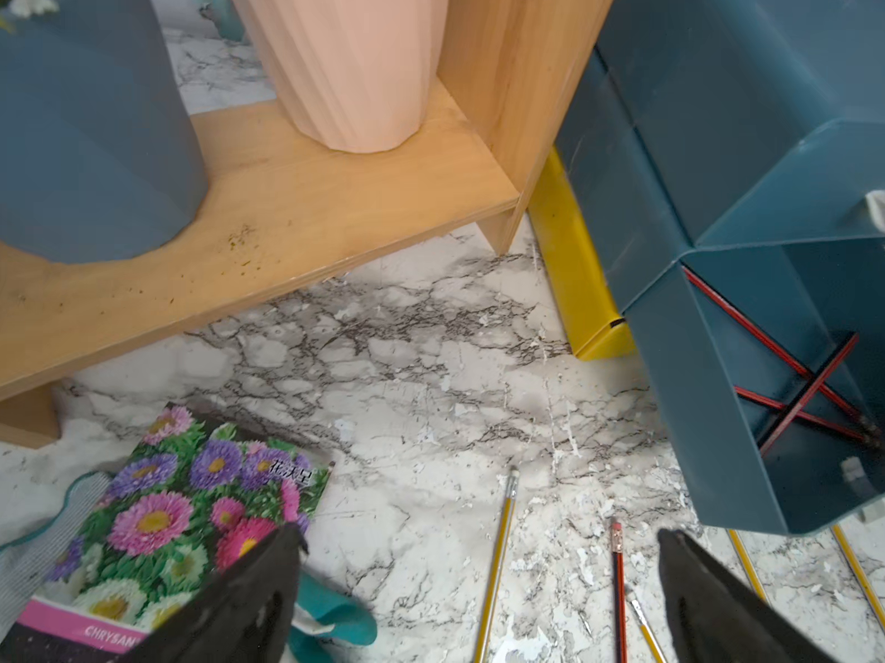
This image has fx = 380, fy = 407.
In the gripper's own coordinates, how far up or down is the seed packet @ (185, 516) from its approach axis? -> down by 9.9 cm
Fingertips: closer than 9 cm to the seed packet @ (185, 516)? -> no
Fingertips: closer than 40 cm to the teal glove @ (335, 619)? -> yes
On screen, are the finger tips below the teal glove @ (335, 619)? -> no
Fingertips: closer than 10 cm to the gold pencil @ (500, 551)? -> no
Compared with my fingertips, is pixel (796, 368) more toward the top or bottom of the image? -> top
